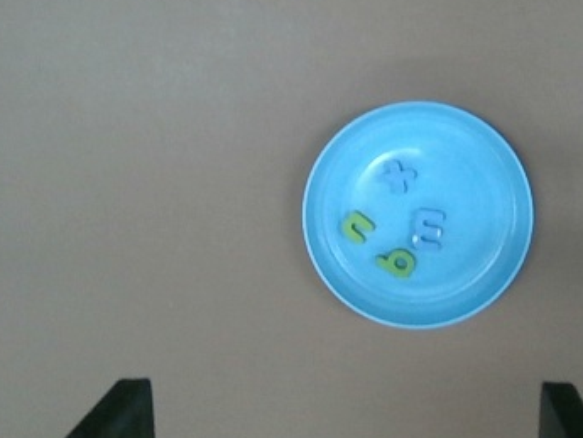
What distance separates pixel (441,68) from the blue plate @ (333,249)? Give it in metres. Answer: 0.188 m
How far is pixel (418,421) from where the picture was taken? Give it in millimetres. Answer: 623 mm
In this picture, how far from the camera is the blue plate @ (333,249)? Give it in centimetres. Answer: 59.5 cm
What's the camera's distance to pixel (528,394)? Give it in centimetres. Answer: 60.0 cm
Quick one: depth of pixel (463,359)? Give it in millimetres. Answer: 604 mm
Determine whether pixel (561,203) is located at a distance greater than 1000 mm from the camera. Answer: nope
